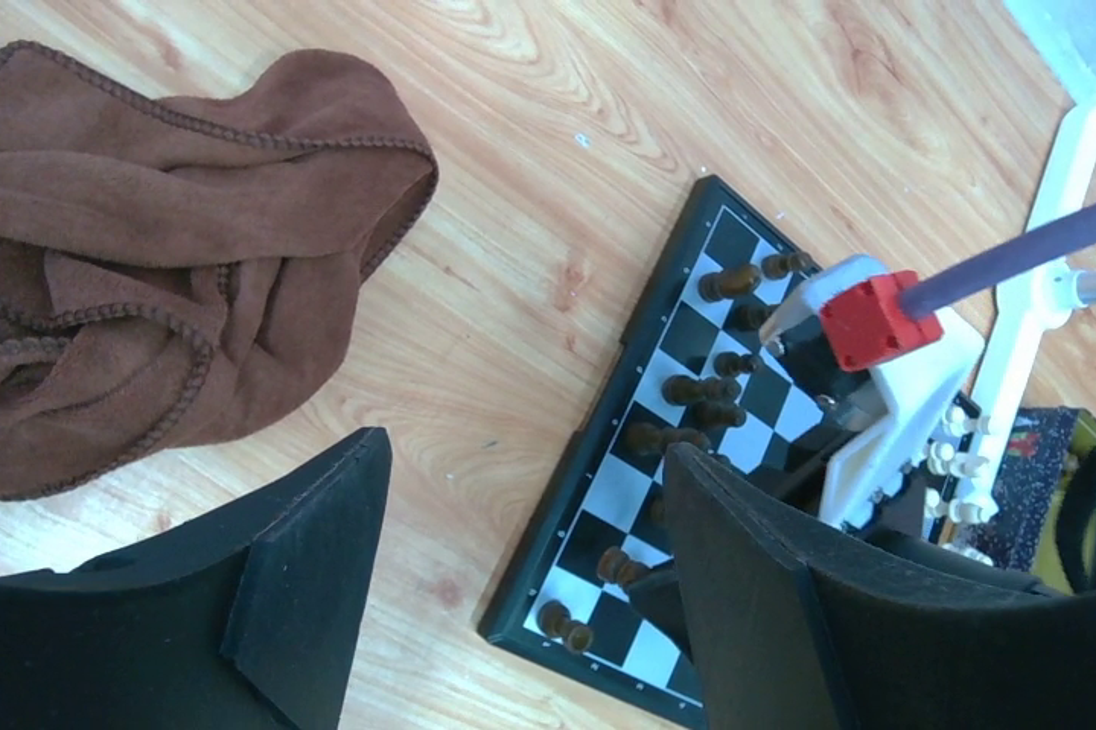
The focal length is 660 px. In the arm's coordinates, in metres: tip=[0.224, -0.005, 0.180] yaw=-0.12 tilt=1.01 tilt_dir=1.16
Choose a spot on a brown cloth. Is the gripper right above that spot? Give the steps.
Brown cloth: pixel (124, 266)
Going straight down, the gripper lands at: (373, 433)
Gap right in the picture ≈ -0.101 m
Gap up in the picture ≈ 0.061 m
Picture right, in the arm's axes = (cos(yaw), sin(yaw)) = (cos(-0.12), sin(-0.12)) = (0.993, -0.120)
Picture up, in the arm's axes = (-sin(yaw), cos(yaw)) = (0.120, 0.993)
Move = gap right × picture right + gap up × picture up = -0.101 × (0.993, -0.120) + 0.061 × (0.120, 0.993) = (-0.093, 0.073) m
Goal = tip + move = (0.224, -0.005) + (-0.093, 0.073) = (0.131, 0.068) m
Length of the move = √((-0.093)² + 0.073²) = 0.118 m
Lined up (within 0.02 m)? 0.118 ≥ 0.02, so no
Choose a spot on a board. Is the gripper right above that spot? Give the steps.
Board: pixel (594, 516)
Going straight down, the gripper lands at: (373, 433)
Gap right in the picture ≈ 0.112 m
Gap up in the picture ≈ -0.041 m
Picture right, in the arm's axes = (cos(yaw), sin(yaw)) = (cos(-0.12), sin(-0.12)) = (0.993, -0.120)
Picture up, in the arm's axes = (-sin(yaw), cos(yaw)) = (0.120, 0.993)
Move = gap right × picture right + gap up × picture up = 0.112 × (0.993, -0.120) + (-0.041) × (0.120, 0.993) = (0.106, -0.054) m
Goal = tip + move = (0.224, -0.005) + (0.106, -0.054) = (0.330, -0.059) m
Length of the move = √(0.106² + (-0.054)²) = 0.119 m
Lined up (within 0.02 m)? 0.119 ≥ 0.02, so no
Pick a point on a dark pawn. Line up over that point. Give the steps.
Dark pawn: pixel (732, 282)
Going straight down, the gripper lands at: (373, 433)
Gap right in the picture ≈ 0.176 m
Gap up in the picture ≈ 0.082 m
Picture right, in the arm's axes = (cos(yaw), sin(yaw)) = (cos(-0.12), sin(-0.12)) = (0.993, -0.120)
Picture up, in the arm's axes = (-sin(yaw), cos(yaw)) = (0.120, 0.993)
Move = gap right × picture right + gap up × picture up = 0.176 × (0.993, -0.120) + 0.082 × (0.120, 0.993) = (0.185, 0.060) m
Goal = tip + move = (0.224, -0.005) + (0.185, 0.060) = (0.409, 0.055) m
Length of the move = √(0.185² + 0.060²) = 0.194 m
Lined up to begin with (within 0.02 m)? 0.194 ≥ 0.02, so no
